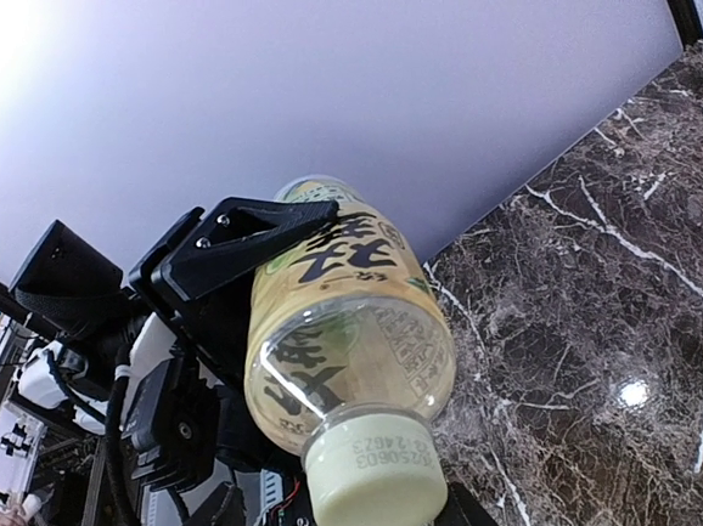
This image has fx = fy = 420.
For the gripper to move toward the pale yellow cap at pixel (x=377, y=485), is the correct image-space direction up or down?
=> up
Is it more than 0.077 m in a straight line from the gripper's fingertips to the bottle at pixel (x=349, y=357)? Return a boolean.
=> false
